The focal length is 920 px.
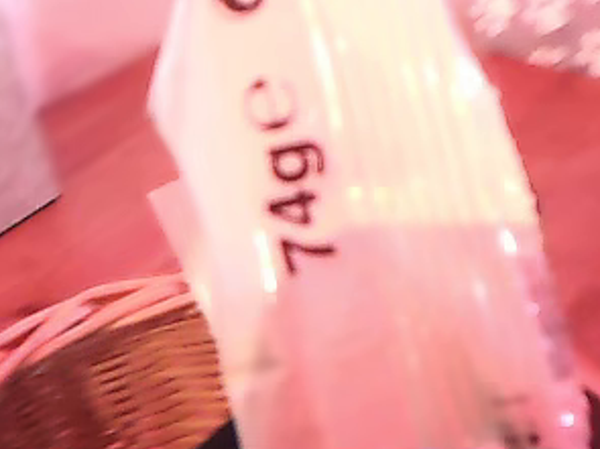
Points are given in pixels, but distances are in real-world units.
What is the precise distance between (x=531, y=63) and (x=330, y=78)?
55.2 centimetres

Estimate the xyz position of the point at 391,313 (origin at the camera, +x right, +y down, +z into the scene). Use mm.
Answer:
(8, 8, 78)

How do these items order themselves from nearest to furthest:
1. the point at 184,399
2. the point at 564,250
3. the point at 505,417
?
1. the point at 505,417
2. the point at 184,399
3. the point at 564,250

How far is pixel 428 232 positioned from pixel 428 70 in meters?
0.01

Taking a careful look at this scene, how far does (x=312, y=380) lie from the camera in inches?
3.07

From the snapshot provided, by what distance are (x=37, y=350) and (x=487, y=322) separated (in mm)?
208

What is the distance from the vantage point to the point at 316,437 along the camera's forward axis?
7.8 cm

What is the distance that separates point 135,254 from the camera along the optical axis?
48.2cm

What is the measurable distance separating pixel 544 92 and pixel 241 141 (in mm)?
520

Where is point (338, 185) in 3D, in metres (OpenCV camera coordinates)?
(0.003, -0.003, 0.079)

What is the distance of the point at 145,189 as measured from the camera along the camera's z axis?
0.53 metres

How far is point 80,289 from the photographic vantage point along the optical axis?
1.523 ft

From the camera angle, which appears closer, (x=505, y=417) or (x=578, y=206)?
(x=505, y=417)

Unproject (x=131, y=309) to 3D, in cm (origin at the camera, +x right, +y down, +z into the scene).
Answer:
(-4.8, 2.4, 27.5)

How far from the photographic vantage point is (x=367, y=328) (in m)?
0.08

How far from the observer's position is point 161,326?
27.9cm

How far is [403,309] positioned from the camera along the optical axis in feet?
0.26

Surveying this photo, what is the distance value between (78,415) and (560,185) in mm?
302

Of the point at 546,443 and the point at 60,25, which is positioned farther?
the point at 60,25

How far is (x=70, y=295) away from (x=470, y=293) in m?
0.41

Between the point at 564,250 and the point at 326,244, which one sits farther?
the point at 564,250

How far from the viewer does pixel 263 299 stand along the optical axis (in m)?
0.08

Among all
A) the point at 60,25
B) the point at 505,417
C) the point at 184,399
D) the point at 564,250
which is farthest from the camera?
the point at 60,25
